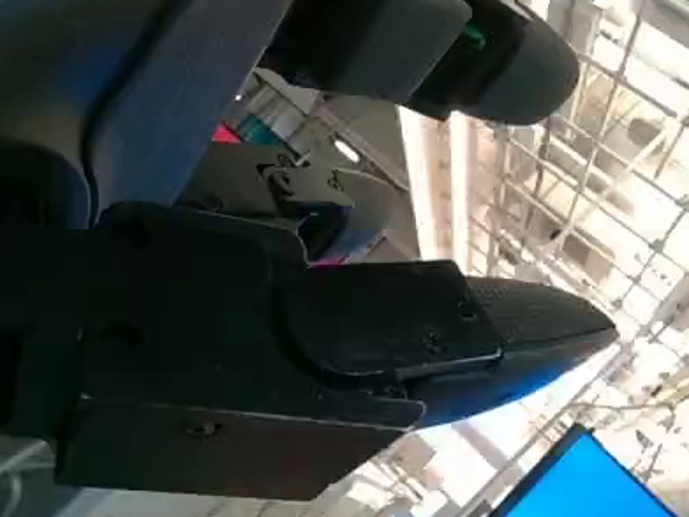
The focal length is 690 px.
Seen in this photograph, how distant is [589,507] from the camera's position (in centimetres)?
109.6

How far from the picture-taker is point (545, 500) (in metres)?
1.103

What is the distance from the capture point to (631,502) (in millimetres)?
1096

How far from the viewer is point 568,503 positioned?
1099mm

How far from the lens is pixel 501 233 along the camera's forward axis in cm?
466.1
